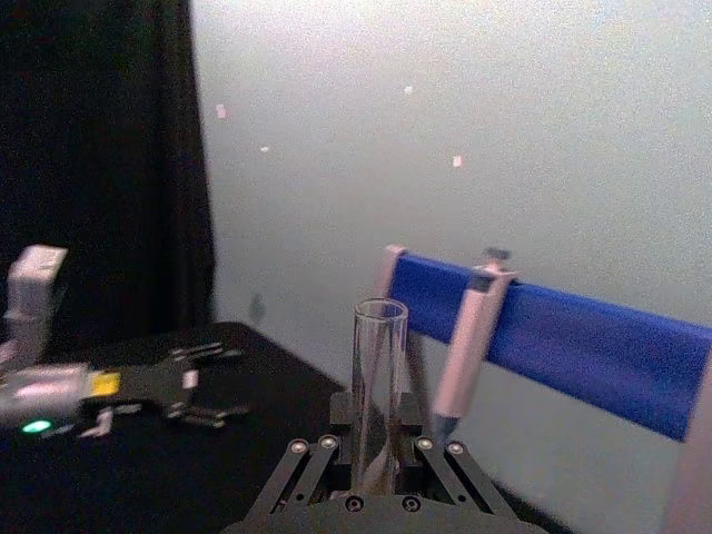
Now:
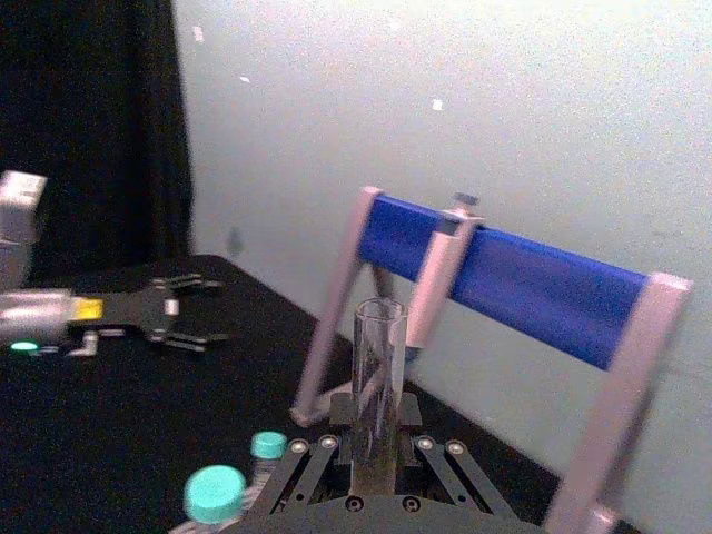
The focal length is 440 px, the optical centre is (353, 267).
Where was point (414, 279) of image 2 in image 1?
[446, 340]
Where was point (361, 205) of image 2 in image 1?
[385, 265]
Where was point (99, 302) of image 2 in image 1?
[115, 376]
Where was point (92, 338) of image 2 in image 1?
[107, 416]
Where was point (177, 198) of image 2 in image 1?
[199, 267]
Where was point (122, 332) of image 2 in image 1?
[139, 408]
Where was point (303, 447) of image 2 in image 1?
on the gripper
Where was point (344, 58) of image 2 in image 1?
[360, 123]
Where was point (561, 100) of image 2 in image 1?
[587, 148]
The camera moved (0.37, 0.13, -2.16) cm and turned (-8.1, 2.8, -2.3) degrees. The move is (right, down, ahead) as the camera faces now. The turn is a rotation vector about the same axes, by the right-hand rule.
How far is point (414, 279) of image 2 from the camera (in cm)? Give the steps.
Match in image 1: (446, 340)
Lens distortion: small
Without the rotation = (446, 340) rotated by (8.1, -2.8, 2.3) degrees = (421, 280)
Disparity in x = 421 - 414 = 7 px, too small to triangulate
Estimated depth: about 41.0 cm
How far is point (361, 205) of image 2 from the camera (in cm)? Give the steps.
Match in image 1: (385, 265)
Lens distortion: small
Without the rotation = (385, 265) rotated by (8.1, -2.8, 2.3) degrees = (365, 203)
Disparity in x = 365 - 361 = 4 px, too small to triangulate
Estimated depth: about 45.6 cm
